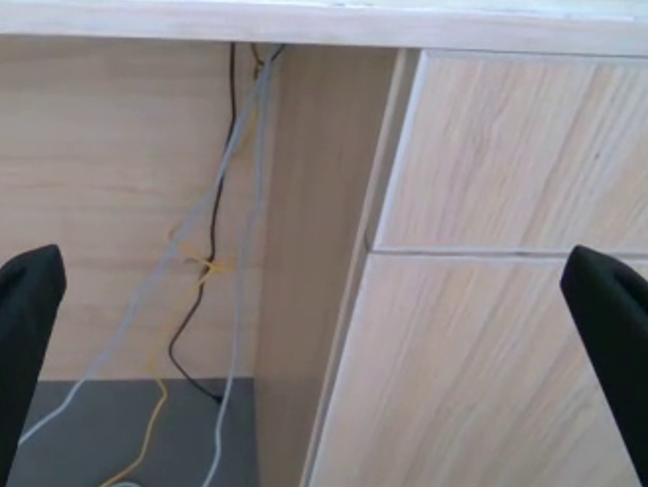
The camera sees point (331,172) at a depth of 464 mm.
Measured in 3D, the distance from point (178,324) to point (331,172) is 695 mm.
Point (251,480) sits 1063 mm from the camera.
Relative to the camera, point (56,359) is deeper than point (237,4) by 840 mm.
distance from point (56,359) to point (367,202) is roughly 940 mm
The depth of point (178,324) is 1083 mm.
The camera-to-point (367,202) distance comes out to 370 mm.
